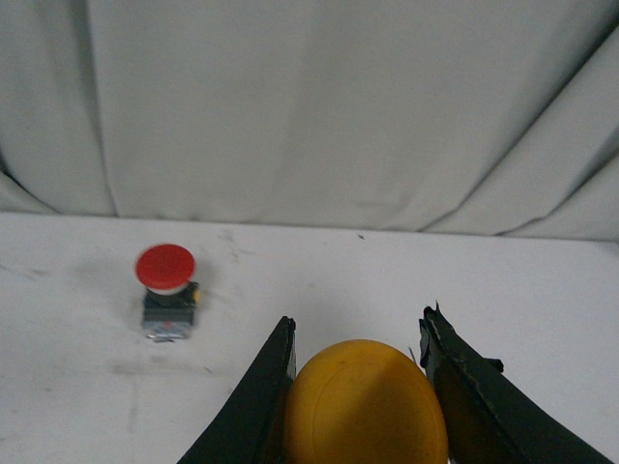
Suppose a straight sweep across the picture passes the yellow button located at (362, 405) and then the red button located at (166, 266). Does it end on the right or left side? left
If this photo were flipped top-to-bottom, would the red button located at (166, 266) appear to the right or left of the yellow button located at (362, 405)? left
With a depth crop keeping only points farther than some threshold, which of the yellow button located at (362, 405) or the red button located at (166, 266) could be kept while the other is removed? the red button
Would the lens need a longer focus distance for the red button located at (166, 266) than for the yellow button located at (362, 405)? yes
